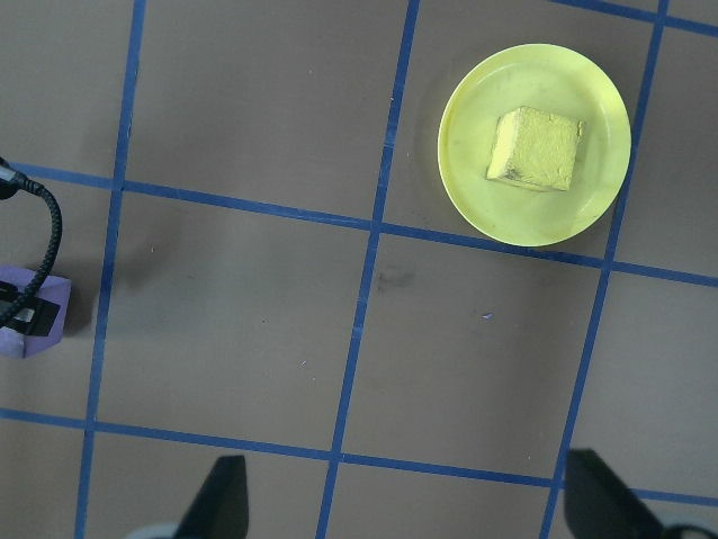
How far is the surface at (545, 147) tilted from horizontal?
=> 2°
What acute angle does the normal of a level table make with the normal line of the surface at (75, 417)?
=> 0°
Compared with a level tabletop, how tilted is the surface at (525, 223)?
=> 13°
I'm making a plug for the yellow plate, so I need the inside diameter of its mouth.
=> 6.9 inches
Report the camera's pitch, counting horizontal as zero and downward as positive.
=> 81°
